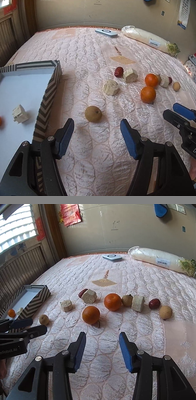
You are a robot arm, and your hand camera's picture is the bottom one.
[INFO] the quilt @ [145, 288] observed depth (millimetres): 218
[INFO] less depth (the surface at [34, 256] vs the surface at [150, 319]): surface at [150, 319]
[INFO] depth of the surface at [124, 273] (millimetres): 292
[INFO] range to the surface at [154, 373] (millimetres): 82
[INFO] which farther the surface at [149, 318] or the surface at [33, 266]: surface at [33, 266]
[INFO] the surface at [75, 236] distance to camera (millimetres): 639
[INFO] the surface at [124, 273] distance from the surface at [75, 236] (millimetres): 656
